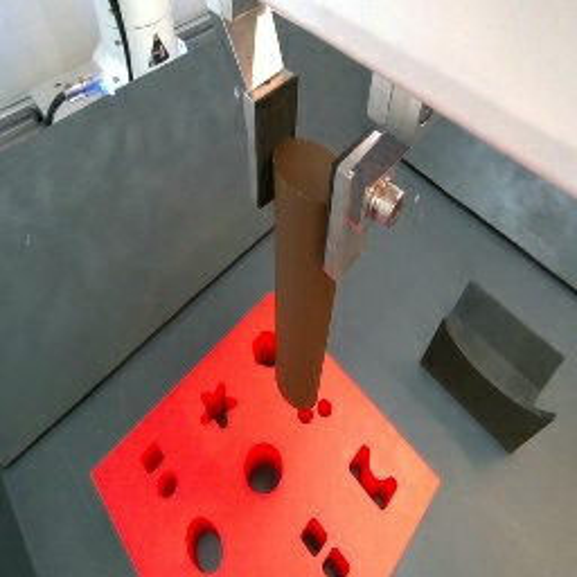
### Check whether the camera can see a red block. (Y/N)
Y.

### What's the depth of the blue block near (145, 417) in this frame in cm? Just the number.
Blue block not visible.

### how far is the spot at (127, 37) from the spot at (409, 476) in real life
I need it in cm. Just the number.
57.2

